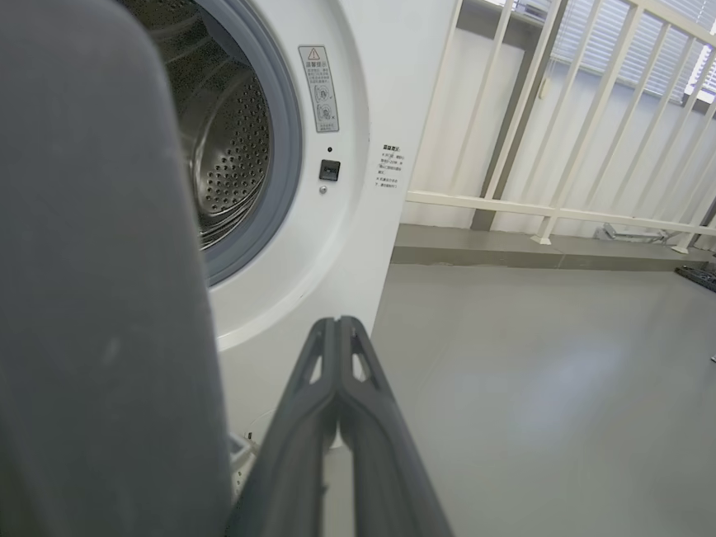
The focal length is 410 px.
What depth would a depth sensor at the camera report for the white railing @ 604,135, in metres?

1.621 meters

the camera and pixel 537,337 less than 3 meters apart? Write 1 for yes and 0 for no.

1

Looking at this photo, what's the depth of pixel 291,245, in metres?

0.469 meters

